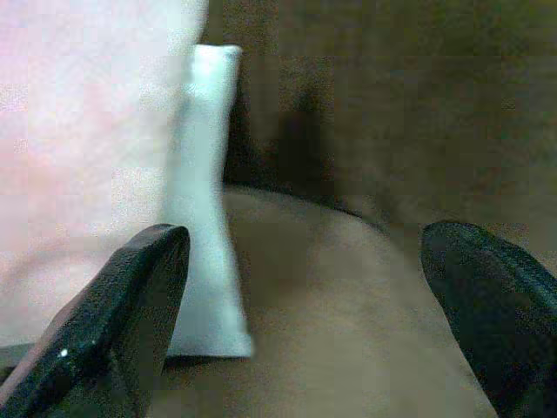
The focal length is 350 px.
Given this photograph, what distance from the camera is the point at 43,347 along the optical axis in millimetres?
57

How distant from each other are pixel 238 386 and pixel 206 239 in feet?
0.48

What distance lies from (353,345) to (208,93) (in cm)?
33.8

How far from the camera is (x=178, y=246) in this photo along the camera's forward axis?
0.09m

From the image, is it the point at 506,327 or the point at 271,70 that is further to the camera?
the point at 271,70

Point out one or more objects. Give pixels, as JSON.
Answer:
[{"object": "white cushion", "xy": [204, 219]}]

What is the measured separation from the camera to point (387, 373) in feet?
1.18

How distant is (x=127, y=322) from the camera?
0.06m

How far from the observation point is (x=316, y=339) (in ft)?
1.25

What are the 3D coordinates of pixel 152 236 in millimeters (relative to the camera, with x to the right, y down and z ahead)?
(-30, 8, 86)

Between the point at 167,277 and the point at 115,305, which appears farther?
the point at 167,277

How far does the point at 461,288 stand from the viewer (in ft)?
0.28

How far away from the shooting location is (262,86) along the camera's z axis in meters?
0.51

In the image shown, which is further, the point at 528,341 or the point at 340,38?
the point at 340,38

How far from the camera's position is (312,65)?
18.73 inches

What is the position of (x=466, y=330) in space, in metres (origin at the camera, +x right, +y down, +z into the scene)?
(0.046, 0.030, 0.084)

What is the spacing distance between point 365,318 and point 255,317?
12.6cm

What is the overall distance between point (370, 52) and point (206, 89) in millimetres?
206
